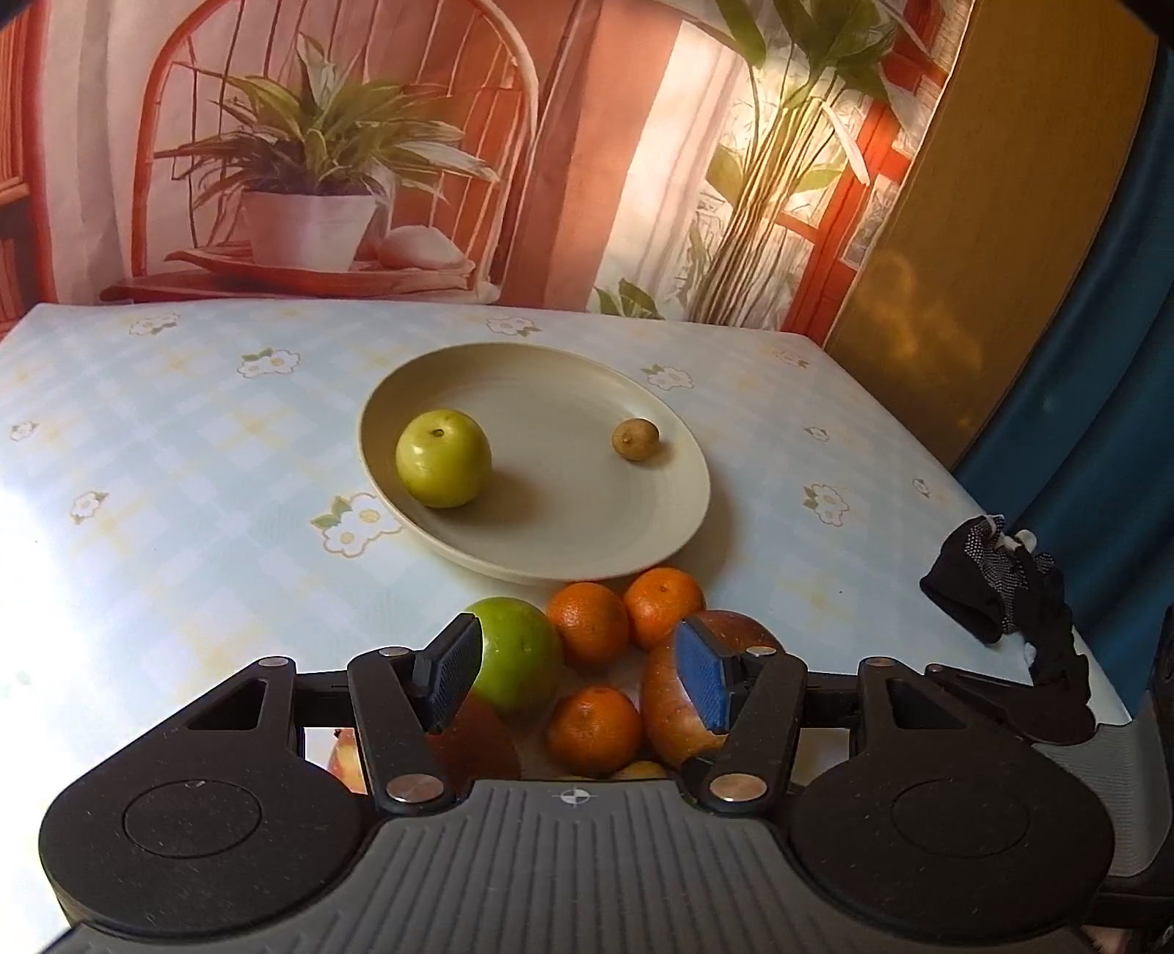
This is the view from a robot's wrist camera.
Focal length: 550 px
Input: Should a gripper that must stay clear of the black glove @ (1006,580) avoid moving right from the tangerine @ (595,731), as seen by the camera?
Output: Yes.
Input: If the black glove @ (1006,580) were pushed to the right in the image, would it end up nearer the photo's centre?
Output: No.
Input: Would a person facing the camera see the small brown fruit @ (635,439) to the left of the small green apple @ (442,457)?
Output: Yes.
